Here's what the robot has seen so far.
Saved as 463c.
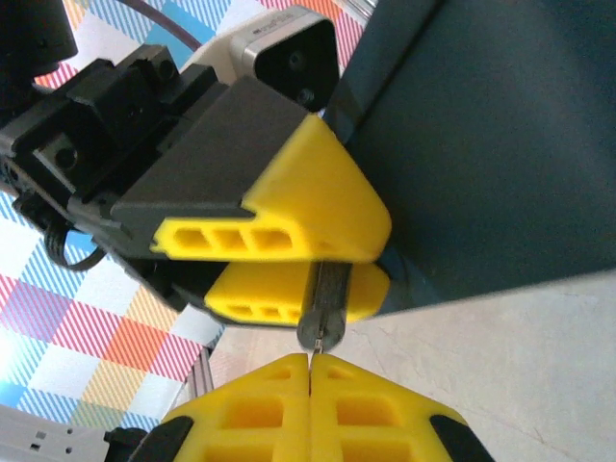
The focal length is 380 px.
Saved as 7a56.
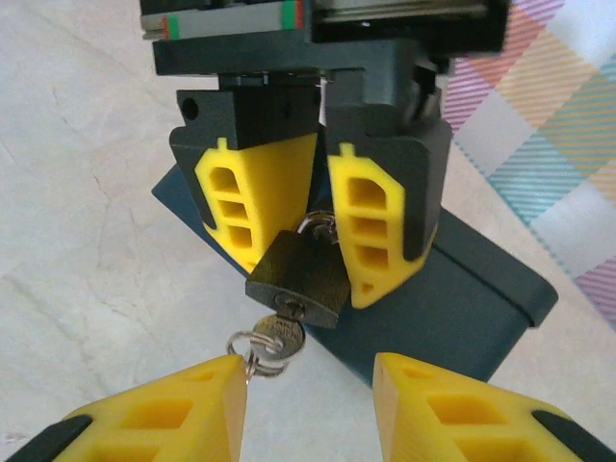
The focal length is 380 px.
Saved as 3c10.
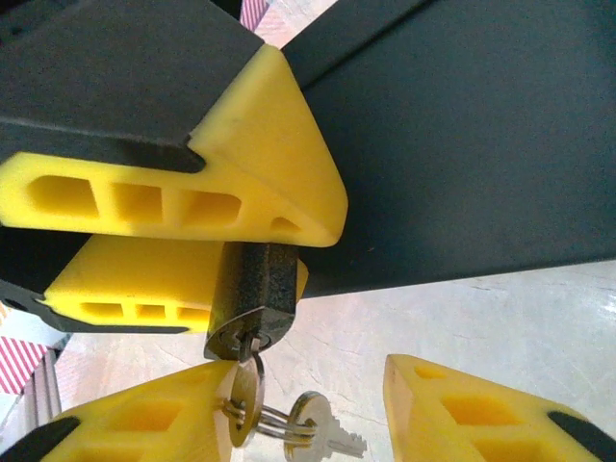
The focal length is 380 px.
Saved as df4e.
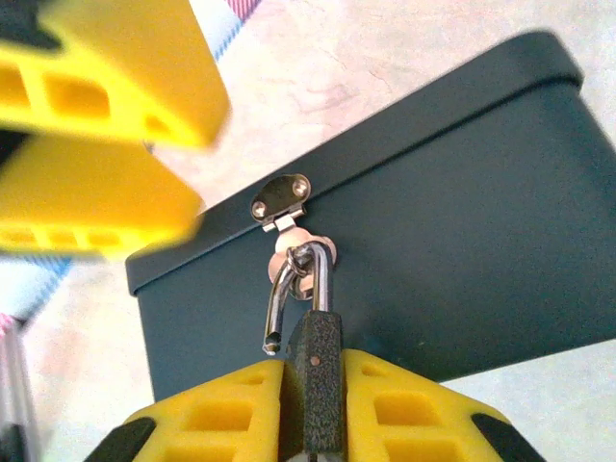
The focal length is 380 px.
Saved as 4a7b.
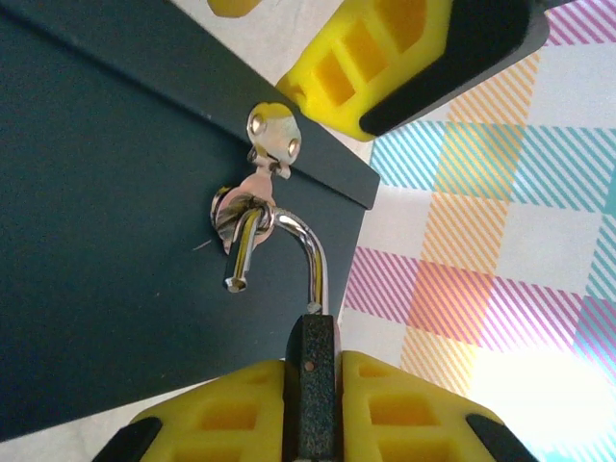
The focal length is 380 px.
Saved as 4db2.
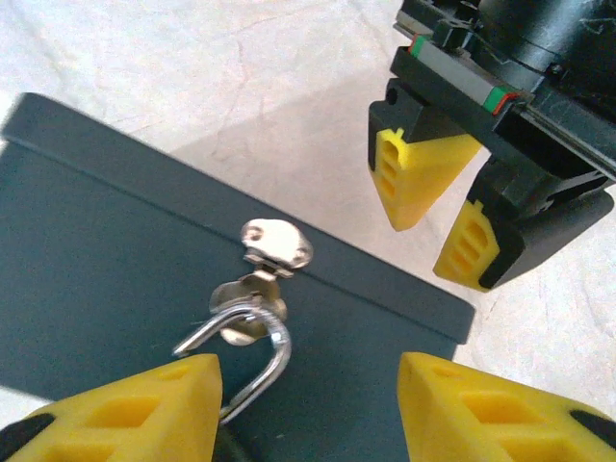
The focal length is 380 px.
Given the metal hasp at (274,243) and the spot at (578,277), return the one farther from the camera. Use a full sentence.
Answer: Comparing the metal hasp at (274,243) with the spot at (578,277), the object at greater depth is the spot at (578,277).
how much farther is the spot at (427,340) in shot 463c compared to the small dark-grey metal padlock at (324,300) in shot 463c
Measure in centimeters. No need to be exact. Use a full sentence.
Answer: The difference in camera distance, the spot at (427,340) in shot 463c minus the small dark-grey metal padlock at (324,300) in shot 463c, is 18 cm.
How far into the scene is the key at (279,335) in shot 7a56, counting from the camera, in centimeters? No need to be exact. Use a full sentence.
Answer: The estimated depth of the key at (279,335) in shot 7a56 from the camera is 11 cm.
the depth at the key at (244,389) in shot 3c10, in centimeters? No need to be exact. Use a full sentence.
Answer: Along the camera's viewing axis, the key at (244,389) in shot 3c10 is 9 cm out.
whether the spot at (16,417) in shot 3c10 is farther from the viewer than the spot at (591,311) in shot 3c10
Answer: yes
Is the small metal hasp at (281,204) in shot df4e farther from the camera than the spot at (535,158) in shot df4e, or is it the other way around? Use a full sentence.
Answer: Of the small metal hasp at (281,204) in shot df4e and the spot at (535,158) in shot df4e, the more remote from the camera is the small metal hasp at (281,204) in shot df4e.
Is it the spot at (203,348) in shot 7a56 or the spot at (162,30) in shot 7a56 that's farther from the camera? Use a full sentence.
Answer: Comparing the spot at (162,30) in shot 7a56 and the spot at (203,348) in shot 7a56, the more distant object is the spot at (203,348) in shot 7a56.
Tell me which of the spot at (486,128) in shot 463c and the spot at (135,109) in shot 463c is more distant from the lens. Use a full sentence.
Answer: Of the two, the spot at (486,128) in shot 463c and the spot at (135,109) in shot 463c, the farther is the spot at (135,109) in shot 463c.
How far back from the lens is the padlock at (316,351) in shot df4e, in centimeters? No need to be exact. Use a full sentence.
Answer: From the lens, the padlock at (316,351) in shot df4e is about 7 cm away.
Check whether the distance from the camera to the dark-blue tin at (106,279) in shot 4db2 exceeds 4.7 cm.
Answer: yes
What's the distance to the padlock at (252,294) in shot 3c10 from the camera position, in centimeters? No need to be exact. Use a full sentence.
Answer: The range from the camera to the padlock at (252,294) in shot 3c10 is 8 cm.
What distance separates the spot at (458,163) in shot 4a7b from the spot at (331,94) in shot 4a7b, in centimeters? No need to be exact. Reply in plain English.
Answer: Straight-line distance, the spot at (458,163) in shot 4a7b to the spot at (331,94) in shot 4a7b: 41 cm.
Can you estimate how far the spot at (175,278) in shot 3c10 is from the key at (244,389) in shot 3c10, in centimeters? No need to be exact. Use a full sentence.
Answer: The spot at (175,278) in shot 3c10 lies at a distance from the key at (244,389) in shot 3c10 of about 3 cm.
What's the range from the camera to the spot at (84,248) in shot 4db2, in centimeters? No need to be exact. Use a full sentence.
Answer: From the lens, the spot at (84,248) in shot 4db2 is about 11 cm away.
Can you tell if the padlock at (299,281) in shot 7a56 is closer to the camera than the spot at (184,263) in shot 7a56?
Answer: yes
